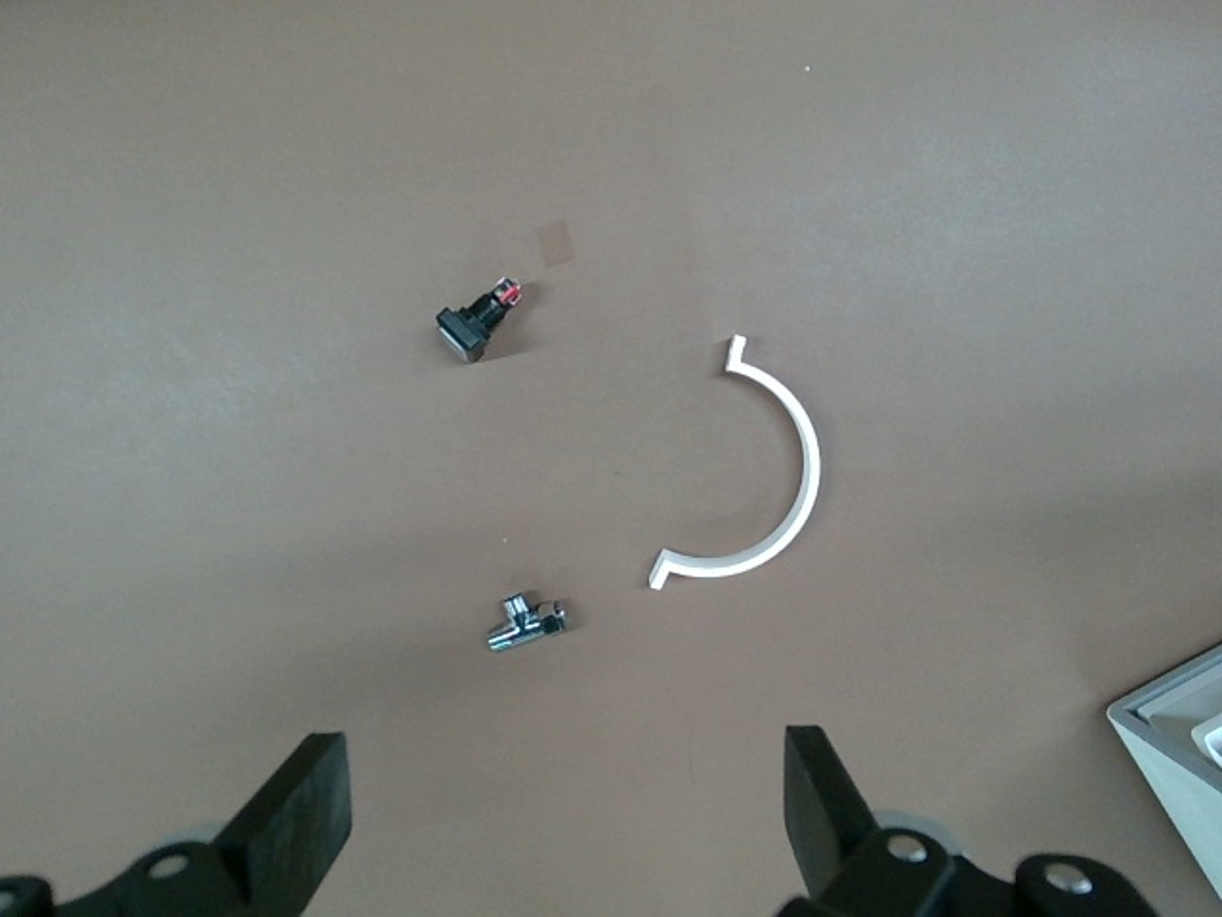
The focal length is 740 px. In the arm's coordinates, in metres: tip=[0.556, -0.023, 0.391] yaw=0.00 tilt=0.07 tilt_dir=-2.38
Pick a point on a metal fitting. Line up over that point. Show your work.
Metal fitting: at (468, 325)
Spot straight below the gripper: (628, 479)
Error right in the image ≈ -0.105 m
Error up in the image ≈ 0.114 m
Image right, in the arm's axes = (cos(yaw), sin(yaw)) = (cos(0.00), sin(0.00)) = (1.000, 0.000)
Image up, in the arm's axes = (-sin(yaw), cos(yaw)) = (0.000, 1.000)
Move = error right × image right + error up × image up = -0.105 × (1.000, 0.000) + 0.114 × (0.000, 1.000) = (-0.105, 0.114) m
Goal = tip + move = (0.556, -0.023) + (-0.105, 0.114) = (0.451, 0.091) m
Distance to move = √((-0.105)² + 0.114²) = 0.155 m
Lined up to begin with (within 0.02 m)? 0.155 ≥ 0.02, so no
